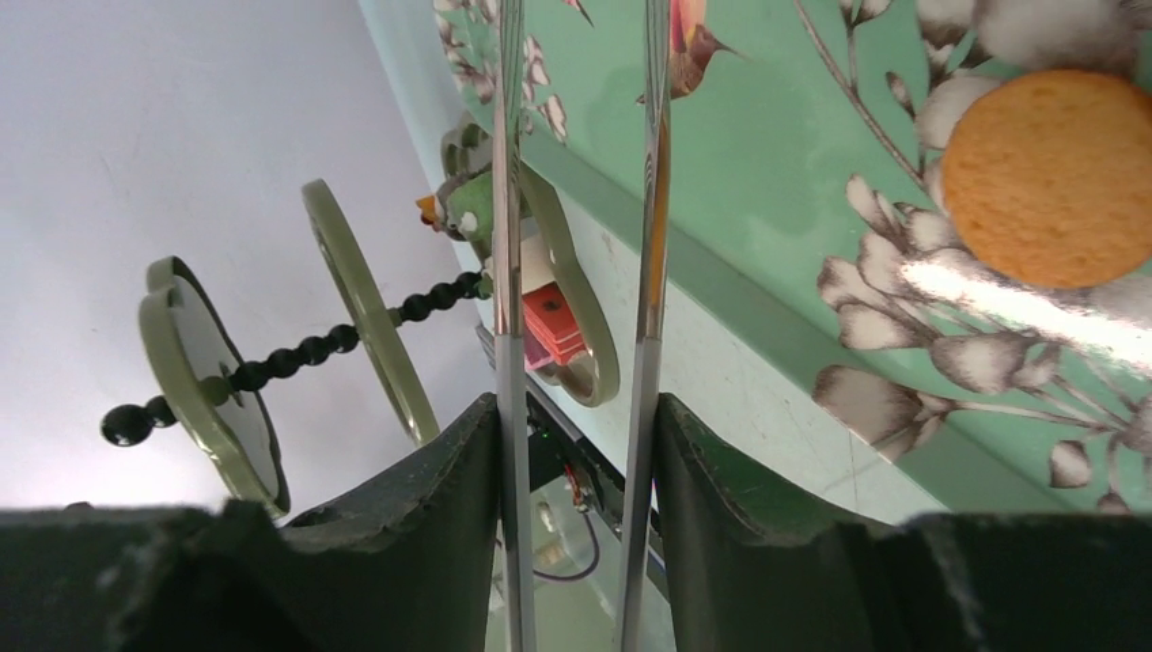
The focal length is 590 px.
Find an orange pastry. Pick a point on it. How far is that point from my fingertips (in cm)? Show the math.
Where the fingertips would meet: pixel (578, 397), depth: about 14.9 cm
Orange pastry: pixel (1045, 163), depth: about 11.3 cm
Ahead = object depth - fingertip depth = 11.3 - 14.9 = -3.6 cm
Right of the fingertips: about 9.2 cm
Down from the fingertips: about -5.0 cm
Distance = sqrt(ahead^2 + right^2 + down^2) = sqrt((-3.6)^2 + 9.2^2 + (-5.0)^2) = 11.1 cm
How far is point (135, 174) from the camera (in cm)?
70.0
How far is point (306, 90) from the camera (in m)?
0.741
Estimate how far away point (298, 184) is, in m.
0.779
